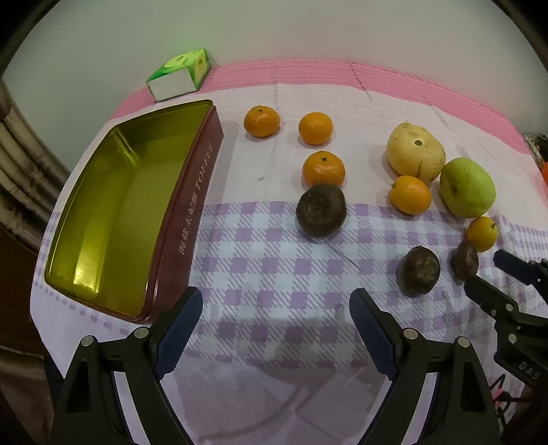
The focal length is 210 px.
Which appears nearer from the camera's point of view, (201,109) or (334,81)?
(201,109)

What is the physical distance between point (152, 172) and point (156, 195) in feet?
0.143

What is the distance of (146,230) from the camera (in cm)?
18.6

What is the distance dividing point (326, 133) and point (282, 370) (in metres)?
0.221

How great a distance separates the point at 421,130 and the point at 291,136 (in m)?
0.148

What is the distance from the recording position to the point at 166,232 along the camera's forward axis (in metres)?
0.131

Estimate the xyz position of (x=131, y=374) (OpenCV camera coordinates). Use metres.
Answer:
(-0.047, 0.047, 0.045)

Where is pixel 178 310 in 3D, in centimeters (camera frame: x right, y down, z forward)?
(-4.4, 3.6, 8.5)

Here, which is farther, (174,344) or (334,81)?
(334,81)

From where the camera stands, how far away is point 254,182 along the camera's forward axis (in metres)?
0.200

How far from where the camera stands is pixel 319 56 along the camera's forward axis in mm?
336

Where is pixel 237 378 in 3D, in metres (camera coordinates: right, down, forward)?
(-0.027, 0.107, 0.126)

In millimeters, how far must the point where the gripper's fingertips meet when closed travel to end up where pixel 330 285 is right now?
48

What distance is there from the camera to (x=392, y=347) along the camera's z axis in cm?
6.2

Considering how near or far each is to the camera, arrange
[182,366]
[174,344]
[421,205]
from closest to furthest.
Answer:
[174,344]
[182,366]
[421,205]

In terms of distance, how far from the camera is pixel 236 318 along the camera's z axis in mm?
147

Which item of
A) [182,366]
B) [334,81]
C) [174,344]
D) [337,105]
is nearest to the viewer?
[174,344]

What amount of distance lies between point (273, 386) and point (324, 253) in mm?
111

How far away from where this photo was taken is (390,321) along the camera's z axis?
0.076 metres

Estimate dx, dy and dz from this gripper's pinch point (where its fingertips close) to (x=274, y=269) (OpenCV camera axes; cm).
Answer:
(0.0, -0.6, 3.0)

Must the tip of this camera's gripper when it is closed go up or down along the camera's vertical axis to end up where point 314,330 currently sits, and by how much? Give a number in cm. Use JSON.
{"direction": "down", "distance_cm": 3.7}

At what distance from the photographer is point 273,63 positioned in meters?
0.342

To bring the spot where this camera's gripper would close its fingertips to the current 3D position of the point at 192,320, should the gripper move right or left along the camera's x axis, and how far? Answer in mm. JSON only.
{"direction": "left", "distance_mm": 42}

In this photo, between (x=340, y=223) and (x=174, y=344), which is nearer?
(x=174, y=344)

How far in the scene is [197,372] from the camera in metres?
0.128

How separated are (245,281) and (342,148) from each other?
0.172m
